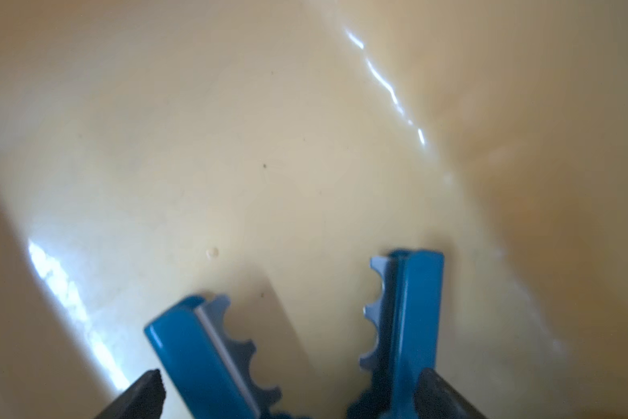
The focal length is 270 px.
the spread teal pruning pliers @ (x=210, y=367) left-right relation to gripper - left
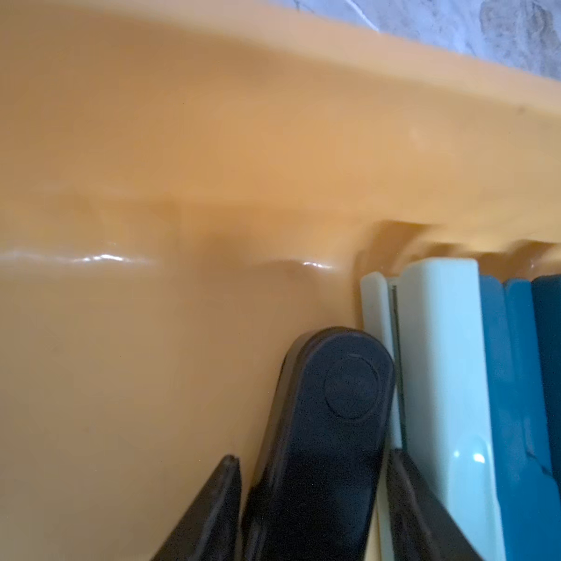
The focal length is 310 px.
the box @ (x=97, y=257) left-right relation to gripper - left
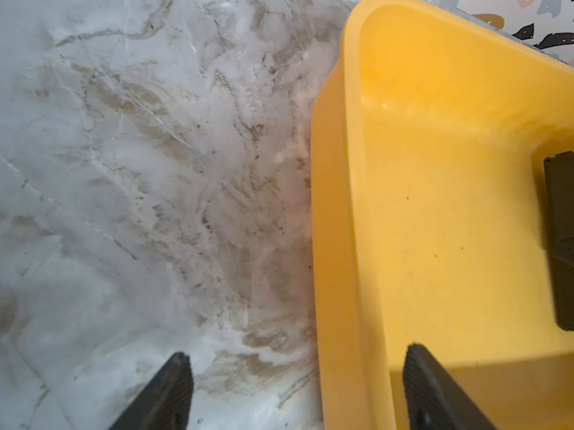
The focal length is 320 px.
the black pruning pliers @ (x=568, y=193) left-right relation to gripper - right
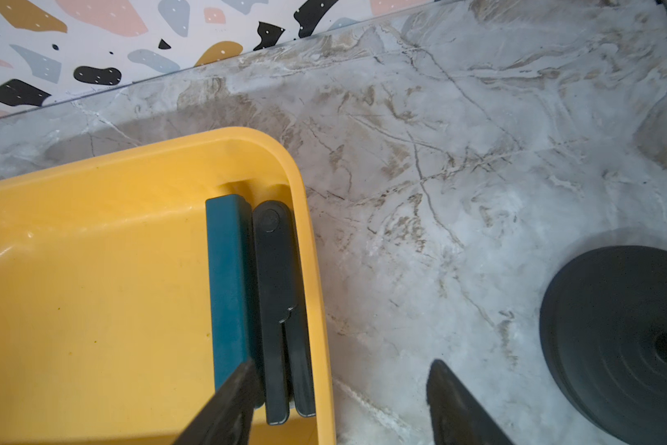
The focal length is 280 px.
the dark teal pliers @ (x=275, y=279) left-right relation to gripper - left
